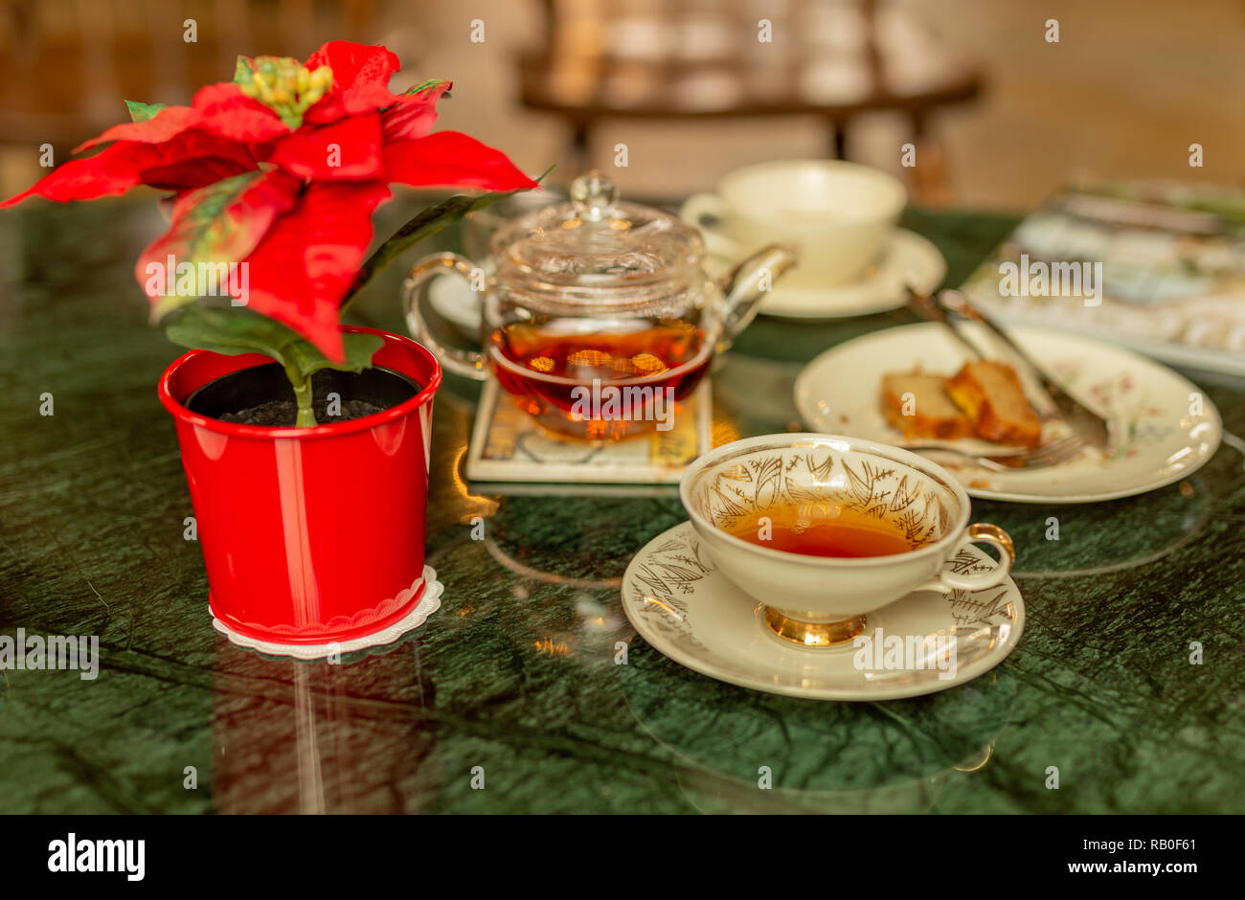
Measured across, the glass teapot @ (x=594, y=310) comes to 153 millimetres.
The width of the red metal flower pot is 110 millimetres.
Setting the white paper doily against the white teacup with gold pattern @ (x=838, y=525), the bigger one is the white teacup with gold pattern.
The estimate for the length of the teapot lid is 92 millimetres.
